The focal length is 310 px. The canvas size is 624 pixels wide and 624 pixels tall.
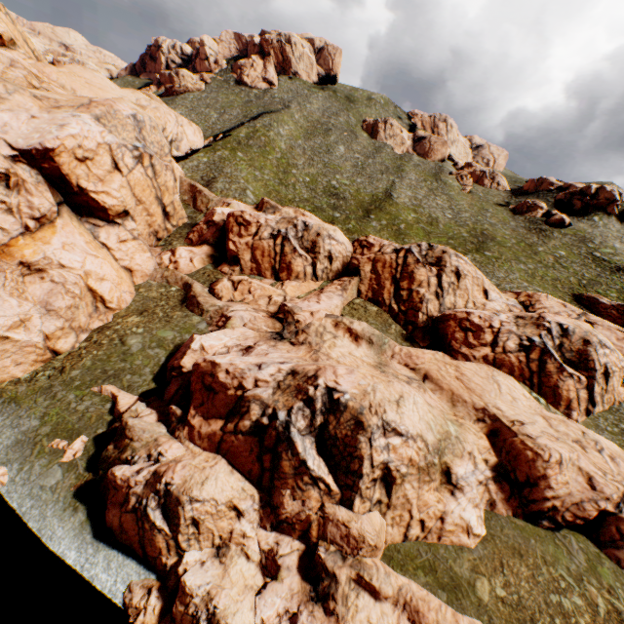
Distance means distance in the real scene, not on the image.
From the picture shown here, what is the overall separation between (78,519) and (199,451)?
7.28m

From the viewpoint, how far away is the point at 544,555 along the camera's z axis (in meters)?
18.9

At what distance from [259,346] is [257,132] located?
60588 millimetres

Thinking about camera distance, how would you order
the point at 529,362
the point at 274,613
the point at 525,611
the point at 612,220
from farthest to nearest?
1. the point at 612,220
2. the point at 529,362
3. the point at 525,611
4. the point at 274,613

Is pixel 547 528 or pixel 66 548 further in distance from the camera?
pixel 547 528

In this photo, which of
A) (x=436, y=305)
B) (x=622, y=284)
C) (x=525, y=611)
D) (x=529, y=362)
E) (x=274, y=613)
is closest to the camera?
(x=274, y=613)

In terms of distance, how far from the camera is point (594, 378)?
28.5m

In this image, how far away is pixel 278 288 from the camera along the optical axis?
38.8 meters

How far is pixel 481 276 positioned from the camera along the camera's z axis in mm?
39406

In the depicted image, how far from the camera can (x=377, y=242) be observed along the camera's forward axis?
143 ft

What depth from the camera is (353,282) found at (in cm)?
3959

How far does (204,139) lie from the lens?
7131 centimetres

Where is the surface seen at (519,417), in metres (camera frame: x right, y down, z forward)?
(15.72, 8.03, 23.67)

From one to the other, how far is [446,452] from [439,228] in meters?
48.4

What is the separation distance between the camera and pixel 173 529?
1636 centimetres

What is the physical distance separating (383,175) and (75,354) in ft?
225

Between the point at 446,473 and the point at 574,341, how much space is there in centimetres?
2023

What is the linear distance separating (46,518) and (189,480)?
29.0 feet

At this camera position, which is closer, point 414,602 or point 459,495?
point 414,602

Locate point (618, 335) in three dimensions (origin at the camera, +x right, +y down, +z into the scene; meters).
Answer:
(34.77, 2.71, 35.38)

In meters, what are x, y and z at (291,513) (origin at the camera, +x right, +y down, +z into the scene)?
(-1.17, 11.22, 17.39)

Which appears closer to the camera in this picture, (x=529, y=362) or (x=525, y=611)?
(x=525, y=611)

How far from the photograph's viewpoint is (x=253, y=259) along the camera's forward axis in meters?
40.4
